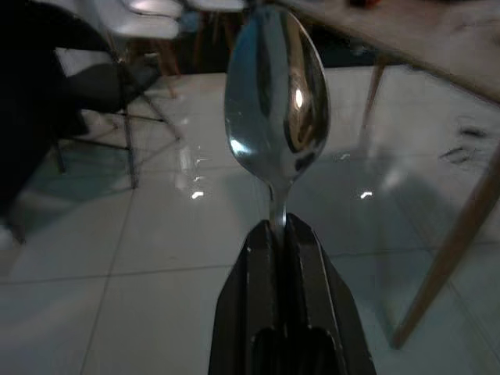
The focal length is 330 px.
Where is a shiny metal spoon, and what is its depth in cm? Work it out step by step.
Pixel: (275, 109)
Endpoints: (224, 116), (330, 116)
Apparent span = 330 - 224 = 106 px
True span ~ 3.7 cm
Depth = focal length * true span / apparent span = 330 * 3.7 / 106 = 11.5 cm
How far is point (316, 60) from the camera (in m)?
0.11
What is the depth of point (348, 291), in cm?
7.4
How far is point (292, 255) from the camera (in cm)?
8.2
